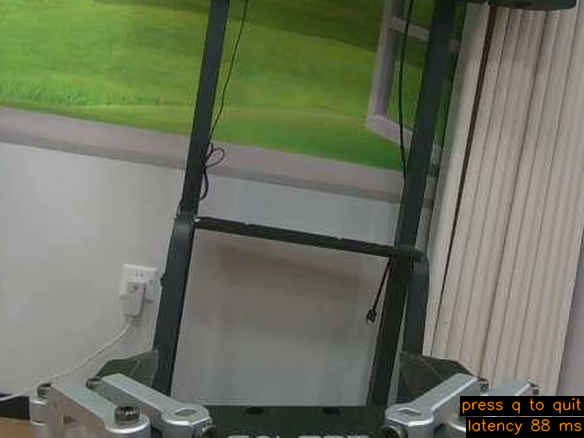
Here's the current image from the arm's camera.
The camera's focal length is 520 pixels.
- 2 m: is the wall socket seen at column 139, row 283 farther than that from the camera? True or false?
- false
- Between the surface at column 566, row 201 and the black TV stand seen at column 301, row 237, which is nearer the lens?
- Of the black TV stand seen at column 301, row 237 and the surface at column 566, row 201, the camera is closer to the black TV stand seen at column 301, row 237.
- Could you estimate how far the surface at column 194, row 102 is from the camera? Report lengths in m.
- The distance between the camera and the surface at column 194, row 102 comes out to 1.28 m.
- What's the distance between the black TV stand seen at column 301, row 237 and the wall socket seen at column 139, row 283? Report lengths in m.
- The direct distance between the black TV stand seen at column 301, row 237 and the wall socket seen at column 139, row 283 works out to 0.46 m.
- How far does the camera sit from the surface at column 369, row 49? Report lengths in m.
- As far as I can tell, the surface at column 369, row 49 is 1.34 m from the camera.
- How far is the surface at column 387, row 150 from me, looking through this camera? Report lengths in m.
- Relative to the camera, the surface at column 387, row 150 sits at a depth of 1.36 m.
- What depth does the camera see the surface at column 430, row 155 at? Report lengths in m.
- In this image, the depth of the surface at column 430, row 155 is roughly 1.37 m.
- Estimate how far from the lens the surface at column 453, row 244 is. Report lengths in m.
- The camera sees the surface at column 453, row 244 at a depth of 1.26 m.
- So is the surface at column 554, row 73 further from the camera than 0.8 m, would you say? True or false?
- true
